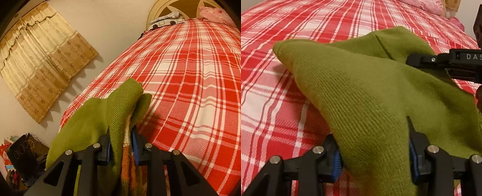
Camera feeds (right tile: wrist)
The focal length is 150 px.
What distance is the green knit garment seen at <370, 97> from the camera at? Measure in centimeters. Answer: It's roughly 10 cm from the lens.
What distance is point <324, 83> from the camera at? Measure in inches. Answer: Approximately 4 in.
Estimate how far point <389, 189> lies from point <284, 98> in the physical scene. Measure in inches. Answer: It's about 7 in.
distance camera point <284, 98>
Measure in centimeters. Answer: 20 cm from the camera.
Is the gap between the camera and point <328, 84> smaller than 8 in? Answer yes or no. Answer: yes
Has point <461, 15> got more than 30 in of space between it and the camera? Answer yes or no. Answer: yes
